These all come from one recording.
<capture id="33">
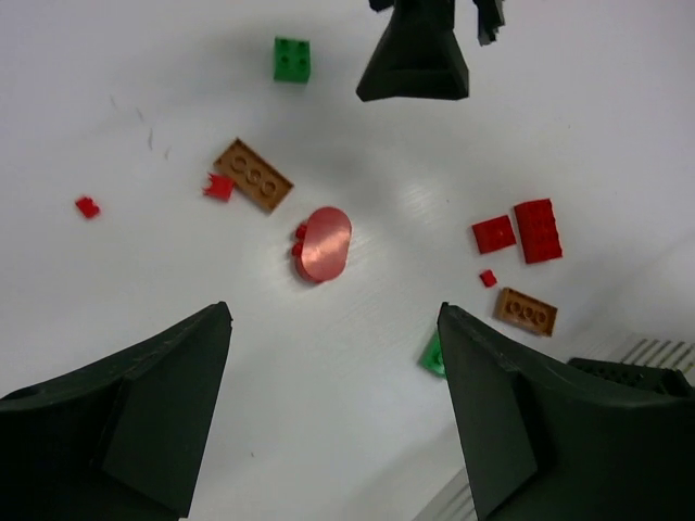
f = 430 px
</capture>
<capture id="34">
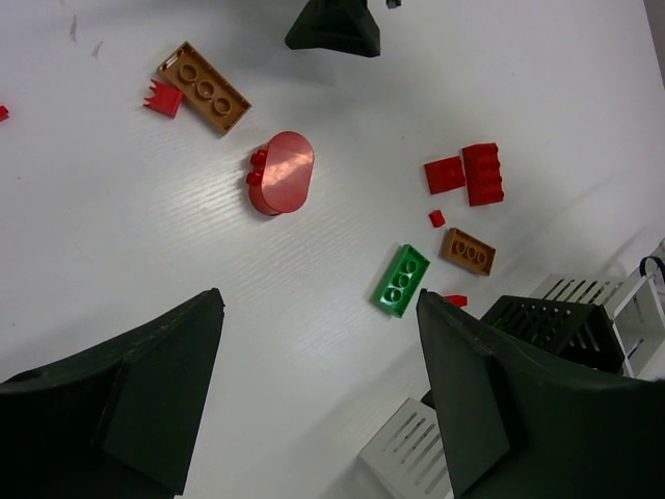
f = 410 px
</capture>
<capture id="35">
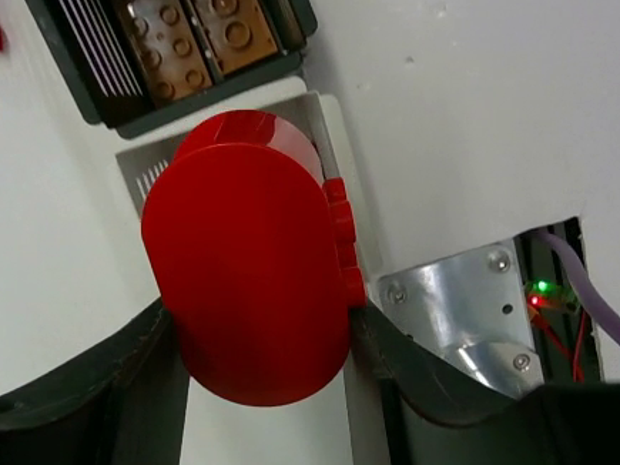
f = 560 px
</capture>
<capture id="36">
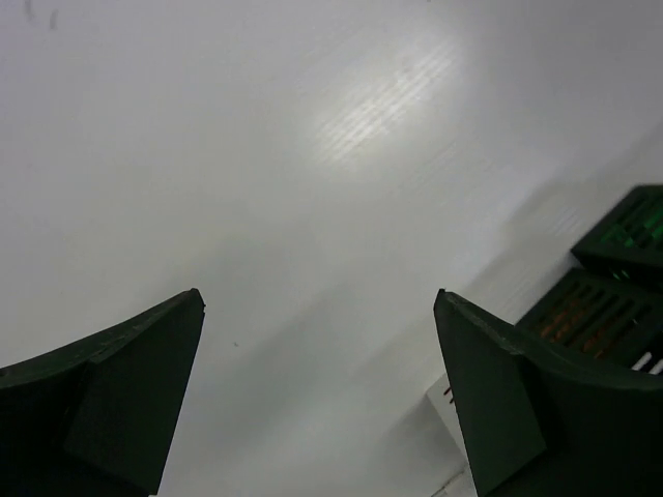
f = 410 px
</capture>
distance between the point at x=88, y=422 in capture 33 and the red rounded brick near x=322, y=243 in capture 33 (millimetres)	285
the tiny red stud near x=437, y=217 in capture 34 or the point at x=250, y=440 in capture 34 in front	point at x=250, y=440 in capture 34
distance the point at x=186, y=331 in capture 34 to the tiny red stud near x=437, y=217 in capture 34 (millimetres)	334
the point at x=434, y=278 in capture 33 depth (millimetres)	411
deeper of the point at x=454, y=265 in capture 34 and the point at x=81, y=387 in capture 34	point at x=454, y=265 in capture 34
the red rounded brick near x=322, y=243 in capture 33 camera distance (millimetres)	352
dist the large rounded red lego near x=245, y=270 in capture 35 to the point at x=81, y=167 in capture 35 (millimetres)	207
